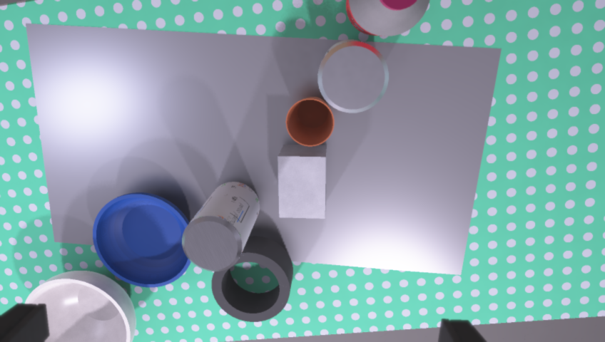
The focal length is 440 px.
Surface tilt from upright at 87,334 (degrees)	48
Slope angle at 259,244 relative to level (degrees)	90
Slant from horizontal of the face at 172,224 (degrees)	0
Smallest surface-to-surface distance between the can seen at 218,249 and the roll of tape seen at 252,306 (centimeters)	1.6
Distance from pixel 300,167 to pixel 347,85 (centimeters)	13.1
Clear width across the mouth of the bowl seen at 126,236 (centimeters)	12.4
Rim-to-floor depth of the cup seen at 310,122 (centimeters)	6.2
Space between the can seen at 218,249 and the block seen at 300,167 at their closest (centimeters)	3.2
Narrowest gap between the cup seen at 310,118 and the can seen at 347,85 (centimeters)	0.9
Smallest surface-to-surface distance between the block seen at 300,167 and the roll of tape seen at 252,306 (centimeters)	6.0
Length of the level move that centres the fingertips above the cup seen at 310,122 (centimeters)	2.1
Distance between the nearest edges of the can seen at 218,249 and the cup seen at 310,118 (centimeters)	10.2
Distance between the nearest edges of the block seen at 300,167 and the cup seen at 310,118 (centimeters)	1.6
